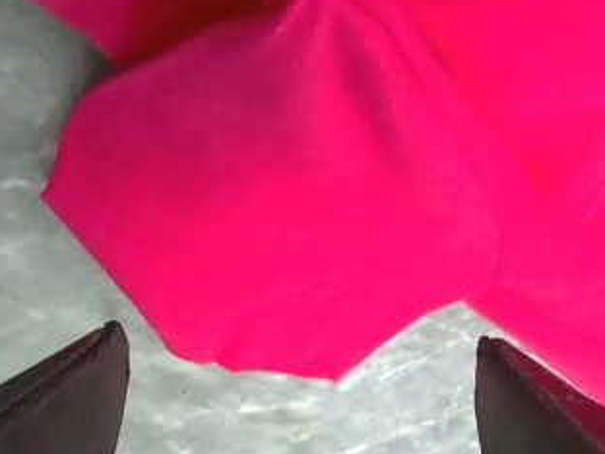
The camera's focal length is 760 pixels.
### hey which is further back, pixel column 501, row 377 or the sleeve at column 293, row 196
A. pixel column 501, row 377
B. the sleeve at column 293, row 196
B.

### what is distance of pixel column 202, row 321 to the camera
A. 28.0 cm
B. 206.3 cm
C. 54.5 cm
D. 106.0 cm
A.

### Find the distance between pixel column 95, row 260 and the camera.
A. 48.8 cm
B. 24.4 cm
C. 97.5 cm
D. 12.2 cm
B.

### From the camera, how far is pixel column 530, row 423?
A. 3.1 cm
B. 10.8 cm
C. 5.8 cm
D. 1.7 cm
B.

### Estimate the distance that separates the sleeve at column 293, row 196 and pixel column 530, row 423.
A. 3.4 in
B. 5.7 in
B.

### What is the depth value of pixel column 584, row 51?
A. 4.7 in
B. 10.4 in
B.

